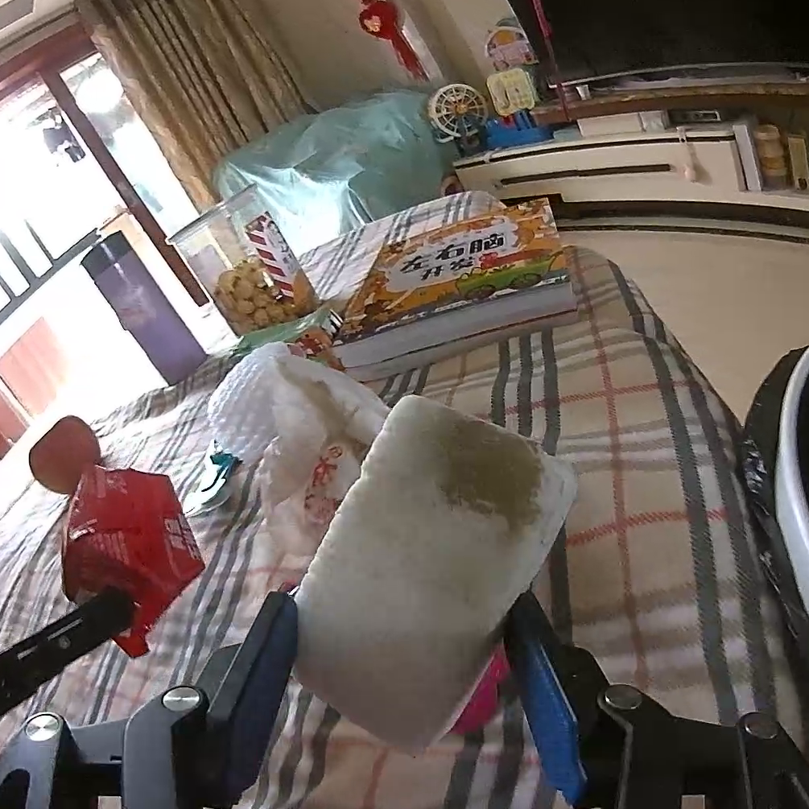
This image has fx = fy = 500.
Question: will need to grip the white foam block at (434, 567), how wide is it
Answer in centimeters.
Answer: Roughly 4.6 cm.

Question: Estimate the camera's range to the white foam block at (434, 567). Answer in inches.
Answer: 4.2 in.

